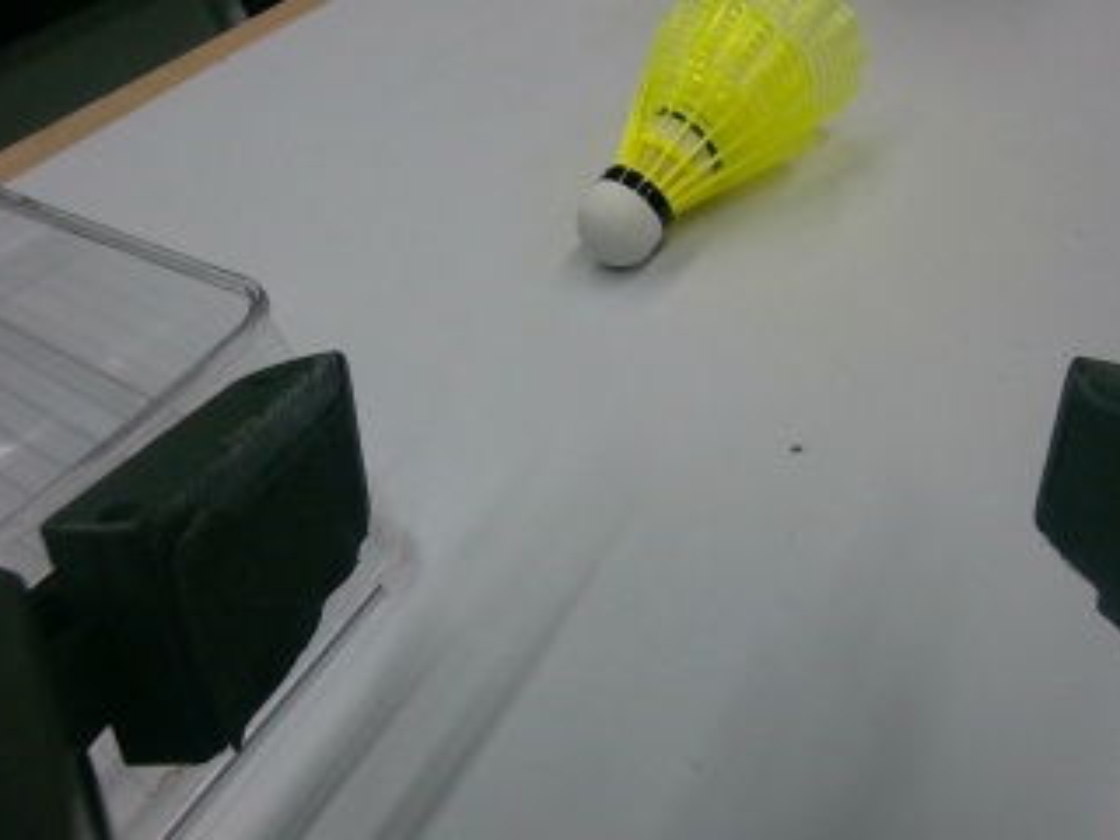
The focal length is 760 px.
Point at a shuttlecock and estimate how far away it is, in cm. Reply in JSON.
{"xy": [754, 71], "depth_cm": 23.6}
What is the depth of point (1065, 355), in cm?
19.8
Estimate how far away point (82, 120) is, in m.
0.434
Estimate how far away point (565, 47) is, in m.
0.368
